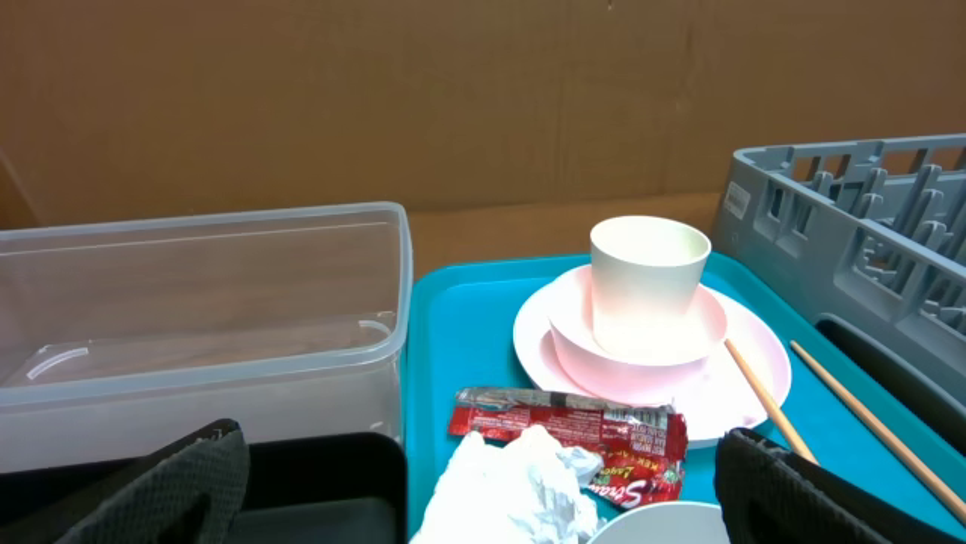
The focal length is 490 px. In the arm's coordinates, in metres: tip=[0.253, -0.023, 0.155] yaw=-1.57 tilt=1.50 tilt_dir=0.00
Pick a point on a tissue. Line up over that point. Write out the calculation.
Tissue: pixel (512, 484)
Going straight down, the gripper lands: below the picture
Gap right in the picture ~ 0.012 m
Gap up in the picture ~ 0.081 m
Picture right, in the arm's axes = (cos(yaw), sin(yaw)) = (cos(-1.57), sin(-1.57)) = (0.001, -1.000)
Picture up, in the arm's axes = (-sin(yaw), cos(yaw)) = (1.000, 0.001)
Move = gap right * picture right + gap up * picture up = 0.012 * (0.001, -1.000) + 0.081 * (1.000, 0.001) = (0.081, -0.012) m
New position = tip + move = (0.253, -0.023) + (0.081, -0.012) = (0.334, -0.035) m
Length of the move = sqrt(0.081**2 + (-0.012)**2) = 0.082 m
Already lined up (within 0.02 m)? 0.082 >= 0.02, so no
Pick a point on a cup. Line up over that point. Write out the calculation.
Cup: pixel (648, 283)
Going straight down, the gripper lands: below the picture
Gap right in the picture ~ 0.100 m
Gap up in the picture ~ 0.193 m
Picture right, in the arm's axes = (cos(yaw), sin(yaw)) = (cos(-1.57), sin(-1.57)) = (0.001, -1.000)
Picture up, in the arm's axes = (-sin(yaw), cos(yaw)) = (1.000, 0.001)
Move = gap right * picture right + gap up * picture up = 0.100 * (0.001, -1.000) + 0.193 * (1.000, 0.001) = (0.193, -0.100) m
New position = tip + move = (0.253, -0.023) + (0.193, -0.100) = (0.446, -0.123) m
Length of the move = sqrt(0.193**2 + (-0.100)**2) = 0.217 m
Already lined up (within 0.02 m)? 0.217 >= 0.02, so no
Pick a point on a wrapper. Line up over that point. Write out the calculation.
Wrapper: pixel (572, 420)
Going straight down, the gripper lands: below the picture
Gap right in the picture ~ 0.048 m
Gap up in the picture ~ 0.129 m
Picture right, in the arm's axes = (cos(yaw), sin(yaw)) = (cos(-1.57), sin(-1.57)) = (0.001, -1.000)
Picture up, in the arm's axes = (-sin(yaw), cos(yaw)) = (1.000, 0.001)
Move = gap right * picture right + gap up * picture up = 0.048 * (0.001, -1.000) + 0.129 * (1.000, 0.001) = (0.129, -0.048) m
New position = tip + move = (0.253, -0.023) + (0.129, -0.048) = (0.382, -0.071) m
Length of the move = sqrt(0.129**2 + (-0.048)**2) = 0.138 m
Already lined up (within 0.02 m)? 0.138 >= 0.02, so no
